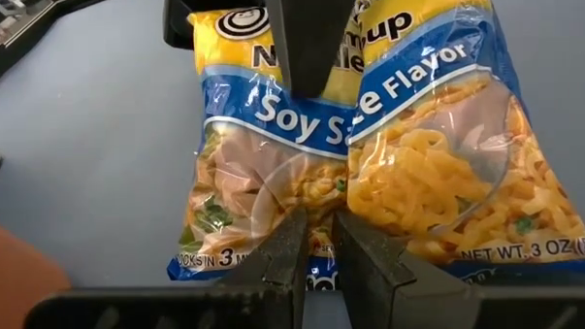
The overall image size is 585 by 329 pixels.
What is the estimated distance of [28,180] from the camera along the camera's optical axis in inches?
8.22

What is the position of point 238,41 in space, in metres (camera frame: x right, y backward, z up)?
(-0.019, -0.108, 0.042)

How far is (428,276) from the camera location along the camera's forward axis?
61 millimetres

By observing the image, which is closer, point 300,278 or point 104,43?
point 300,278

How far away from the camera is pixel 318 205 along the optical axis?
0.10 metres

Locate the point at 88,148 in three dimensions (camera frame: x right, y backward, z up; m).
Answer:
(-0.136, -0.209, 0.011)

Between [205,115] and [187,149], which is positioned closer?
[205,115]

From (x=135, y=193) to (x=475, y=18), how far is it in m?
0.17

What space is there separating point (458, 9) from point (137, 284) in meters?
0.15

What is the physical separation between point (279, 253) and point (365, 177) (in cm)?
3.7

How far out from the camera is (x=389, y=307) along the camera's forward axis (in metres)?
0.06

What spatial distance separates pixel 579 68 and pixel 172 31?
19.5 centimetres

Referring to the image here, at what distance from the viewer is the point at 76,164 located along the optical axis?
20.2 centimetres

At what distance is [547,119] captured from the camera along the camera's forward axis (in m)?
0.12

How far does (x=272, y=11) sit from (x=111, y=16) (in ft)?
1.25

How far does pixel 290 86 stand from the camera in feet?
0.30

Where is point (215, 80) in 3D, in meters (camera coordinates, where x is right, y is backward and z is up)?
(-0.026, -0.107, 0.029)

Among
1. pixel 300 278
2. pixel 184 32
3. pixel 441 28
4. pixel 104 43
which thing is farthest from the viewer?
pixel 104 43

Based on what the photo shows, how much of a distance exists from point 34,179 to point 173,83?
11.1 cm

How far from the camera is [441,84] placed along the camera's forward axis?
93mm

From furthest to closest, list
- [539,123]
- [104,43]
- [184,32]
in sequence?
[104,43] → [184,32] → [539,123]

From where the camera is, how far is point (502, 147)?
87 millimetres
